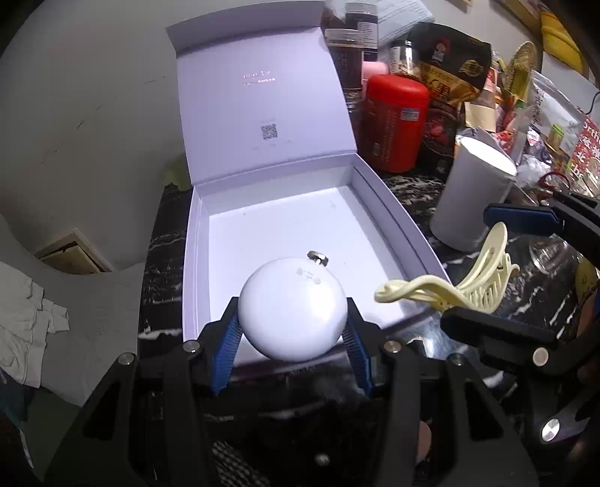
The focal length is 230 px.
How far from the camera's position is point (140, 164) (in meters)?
0.443

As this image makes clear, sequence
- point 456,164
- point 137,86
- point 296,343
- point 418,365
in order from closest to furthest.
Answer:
point 418,365, point 296,343, point 456,164, point 137,86

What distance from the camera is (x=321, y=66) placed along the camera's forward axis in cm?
25.6

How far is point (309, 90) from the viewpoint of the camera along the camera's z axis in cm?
26.2

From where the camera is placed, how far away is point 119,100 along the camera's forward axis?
31.5 centimetres

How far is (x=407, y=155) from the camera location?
318 mm

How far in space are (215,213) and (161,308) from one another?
149mm

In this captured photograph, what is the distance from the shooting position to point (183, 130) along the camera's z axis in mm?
253

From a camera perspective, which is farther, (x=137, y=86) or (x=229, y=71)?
(x=137, y=86)

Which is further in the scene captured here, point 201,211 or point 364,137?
point 364,137

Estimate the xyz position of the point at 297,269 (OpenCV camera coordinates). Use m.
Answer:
(0.002, 0.013, 0.101)

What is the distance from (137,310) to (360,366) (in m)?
0.655

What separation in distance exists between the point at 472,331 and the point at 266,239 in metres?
0.236

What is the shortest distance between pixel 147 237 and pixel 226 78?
0.549 meters

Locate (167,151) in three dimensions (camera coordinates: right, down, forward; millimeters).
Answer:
(-285, -204, 443)

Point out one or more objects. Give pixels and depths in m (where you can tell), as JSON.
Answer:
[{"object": "small metal ring", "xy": [318, 257]}, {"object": "open pale lilac cardboard box", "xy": [394, 210], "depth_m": 0.234}]

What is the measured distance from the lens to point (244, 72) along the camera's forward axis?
0.808 feet

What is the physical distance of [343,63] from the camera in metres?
0.258
